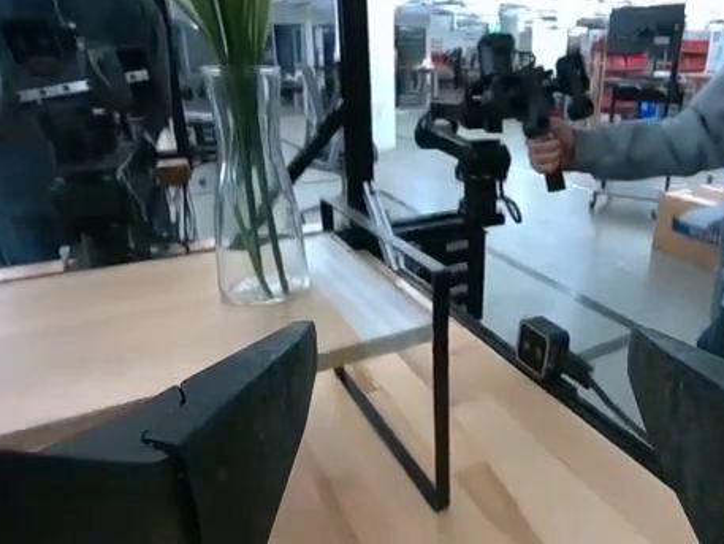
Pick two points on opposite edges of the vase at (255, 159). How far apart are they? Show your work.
Physical size ~ 14.1 cm
Edges: (249, 69), (265, 301)
Size in the image = sqrt((265 - 249)**2 + (301 - 69)**2) = 233 px
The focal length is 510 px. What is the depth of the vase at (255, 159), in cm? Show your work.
Depth = focal length * physical size / size in the image = 510 * 14.1 / 233 = 30.9 cm
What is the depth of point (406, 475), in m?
0.38
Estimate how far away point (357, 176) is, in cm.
80.4
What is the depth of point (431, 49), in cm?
446.9
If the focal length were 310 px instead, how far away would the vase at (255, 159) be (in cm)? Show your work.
Depth = focal length * physical size / size in the image = 310 * 14.1 / 233 = 18.8 cm
